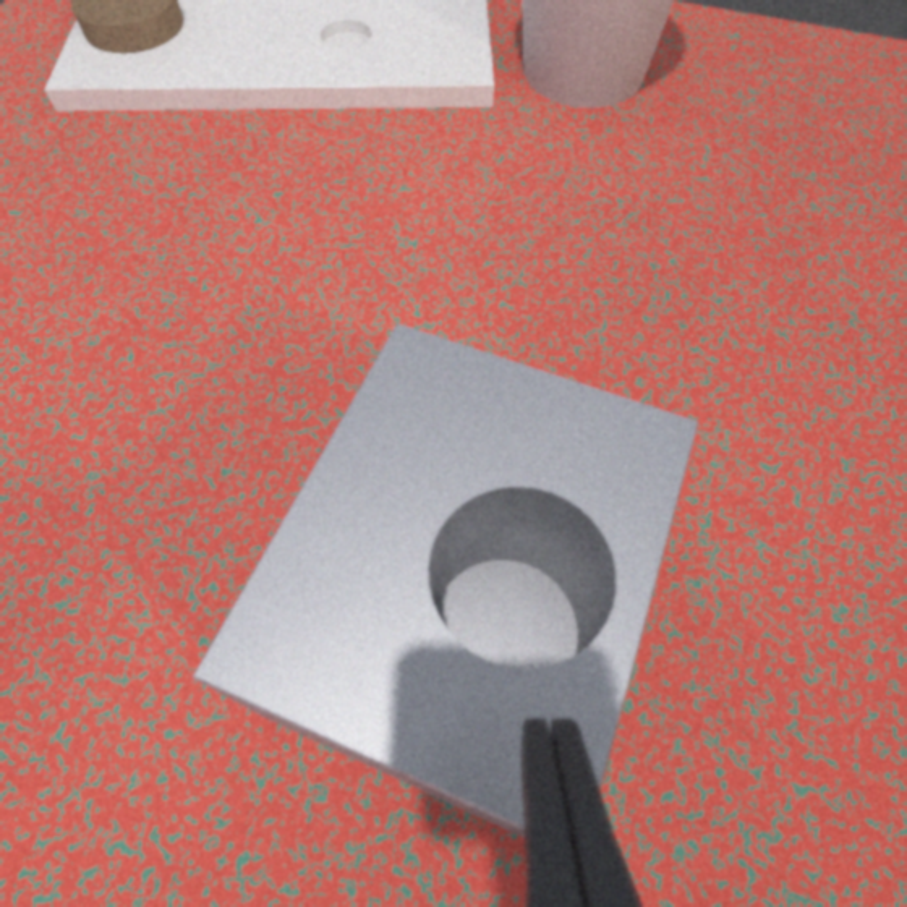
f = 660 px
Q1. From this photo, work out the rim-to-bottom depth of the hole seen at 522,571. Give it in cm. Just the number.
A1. 4.7

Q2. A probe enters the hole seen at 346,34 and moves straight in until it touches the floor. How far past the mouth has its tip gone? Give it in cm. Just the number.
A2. 0.6

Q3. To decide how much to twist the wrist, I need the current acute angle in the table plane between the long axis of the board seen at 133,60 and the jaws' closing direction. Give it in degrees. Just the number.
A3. 1

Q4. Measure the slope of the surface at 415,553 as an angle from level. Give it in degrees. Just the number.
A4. 0

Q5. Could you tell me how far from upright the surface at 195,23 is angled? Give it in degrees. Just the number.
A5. 90

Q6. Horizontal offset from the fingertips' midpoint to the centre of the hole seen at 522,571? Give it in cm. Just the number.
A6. 3.4

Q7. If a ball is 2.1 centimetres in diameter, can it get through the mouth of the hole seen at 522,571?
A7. Yep

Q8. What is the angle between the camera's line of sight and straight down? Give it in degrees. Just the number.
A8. 29

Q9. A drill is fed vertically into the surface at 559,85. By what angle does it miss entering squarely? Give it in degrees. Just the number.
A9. 83

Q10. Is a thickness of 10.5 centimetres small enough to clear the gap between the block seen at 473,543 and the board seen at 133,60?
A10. Yep

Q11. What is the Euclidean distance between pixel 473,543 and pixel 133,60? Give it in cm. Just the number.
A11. 28.3

